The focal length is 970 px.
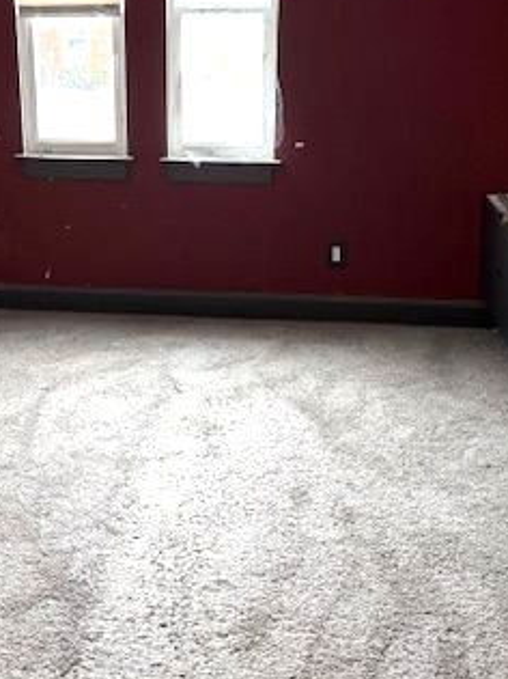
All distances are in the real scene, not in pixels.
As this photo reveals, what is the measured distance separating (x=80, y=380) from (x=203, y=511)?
1.18 metres

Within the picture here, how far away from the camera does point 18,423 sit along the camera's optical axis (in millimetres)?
3751

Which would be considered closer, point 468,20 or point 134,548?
point 134,548

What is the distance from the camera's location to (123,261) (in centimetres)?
486

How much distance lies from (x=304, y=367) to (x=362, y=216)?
880 mm

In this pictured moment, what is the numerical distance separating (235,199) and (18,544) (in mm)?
2262

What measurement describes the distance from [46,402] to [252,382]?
2.85 ft

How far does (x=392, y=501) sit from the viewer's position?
3.27 metres

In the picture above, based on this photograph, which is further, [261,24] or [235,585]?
[261,24]

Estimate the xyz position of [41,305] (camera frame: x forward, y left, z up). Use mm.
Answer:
(4933, 1090, 177)

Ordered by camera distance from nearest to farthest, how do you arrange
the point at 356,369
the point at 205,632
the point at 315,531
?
the point at 205,632
the point at 315,531
the point at 356,369

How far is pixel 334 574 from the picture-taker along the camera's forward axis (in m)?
2.88

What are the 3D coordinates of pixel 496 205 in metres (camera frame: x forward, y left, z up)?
(4.47, -1.10, 0.61)

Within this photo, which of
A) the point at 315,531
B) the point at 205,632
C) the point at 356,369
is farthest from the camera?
the point at 356,369

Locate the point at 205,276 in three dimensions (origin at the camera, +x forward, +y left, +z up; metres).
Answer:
(4.87, 0.24, 0.32)

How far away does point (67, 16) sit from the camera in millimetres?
4464

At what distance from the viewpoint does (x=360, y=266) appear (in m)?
4.81

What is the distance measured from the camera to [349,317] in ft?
16.0

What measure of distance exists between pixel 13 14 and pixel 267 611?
3.09 m

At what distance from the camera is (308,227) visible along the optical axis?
475cm

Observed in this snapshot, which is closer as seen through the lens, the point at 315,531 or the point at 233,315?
the point at 315,531

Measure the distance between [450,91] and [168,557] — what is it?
264 centimetres

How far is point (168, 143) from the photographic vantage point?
4.64 meters
